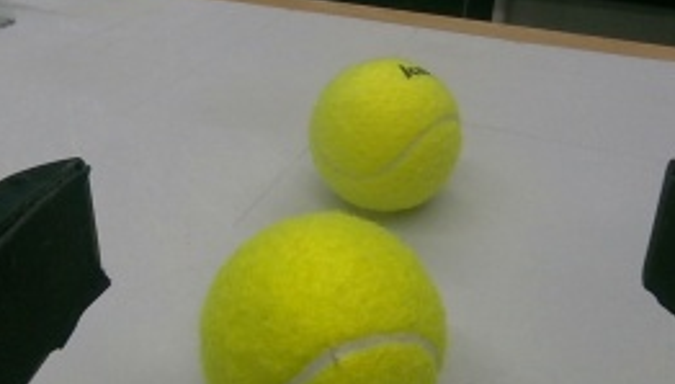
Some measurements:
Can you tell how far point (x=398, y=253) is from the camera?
About 0.143 m

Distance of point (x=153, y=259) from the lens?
About 0.229 m

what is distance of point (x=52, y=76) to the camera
About 0.375 m

